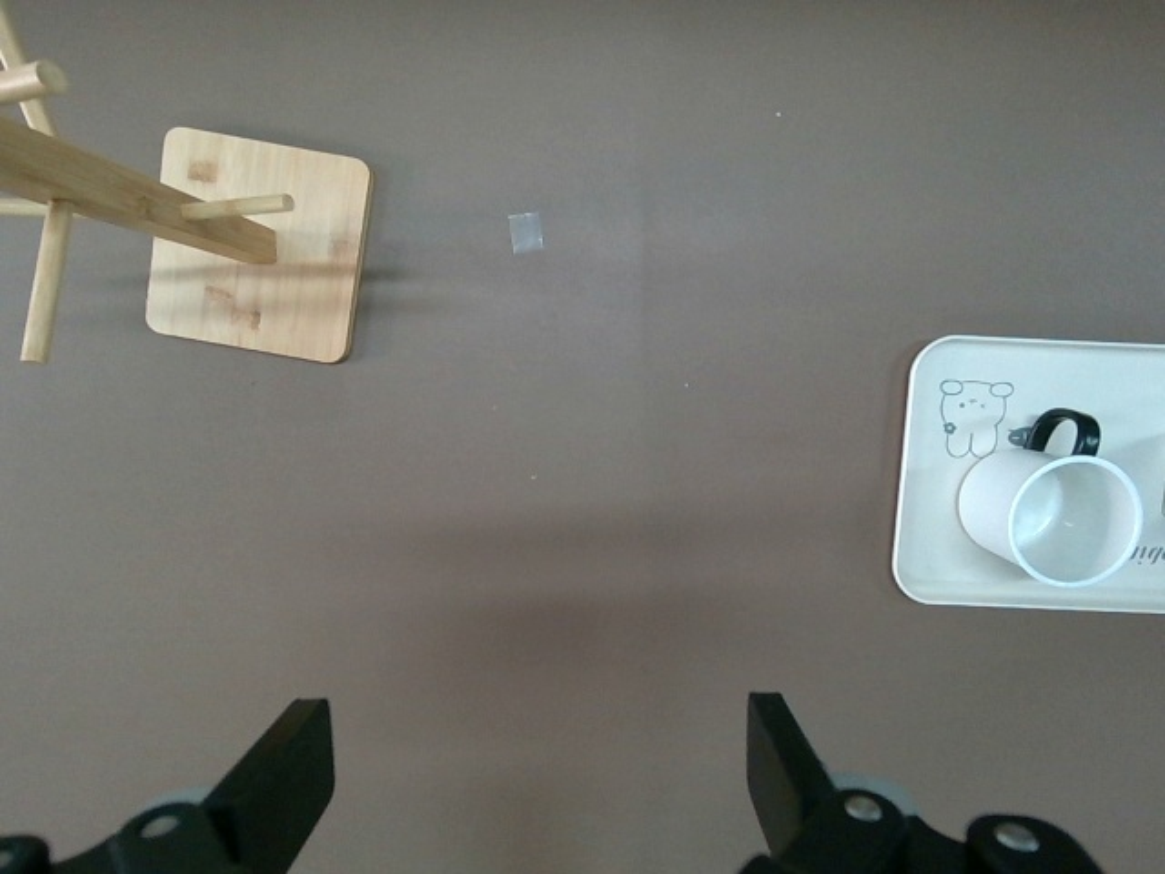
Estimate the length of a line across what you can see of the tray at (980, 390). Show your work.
Real size ≈ 22.2 cm
Opposite edges: (1027, 608), (1039, 338)
Size in pixels = √((1039 − 1027)² + (608 − 338)²) = 270 px
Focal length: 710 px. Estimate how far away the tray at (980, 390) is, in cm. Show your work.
Depth = focal length × real size ÷ size in pixels = 710 × 22.2 ÷ 270 = 58.4 cm
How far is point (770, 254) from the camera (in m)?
0.56
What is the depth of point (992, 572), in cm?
58.0
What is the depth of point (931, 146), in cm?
54.7
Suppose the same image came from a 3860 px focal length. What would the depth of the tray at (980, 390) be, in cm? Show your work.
Depth = focal length × real size ÷ size in pixels = 3860 × 22.2 ÷ 270 = 317.4 cm
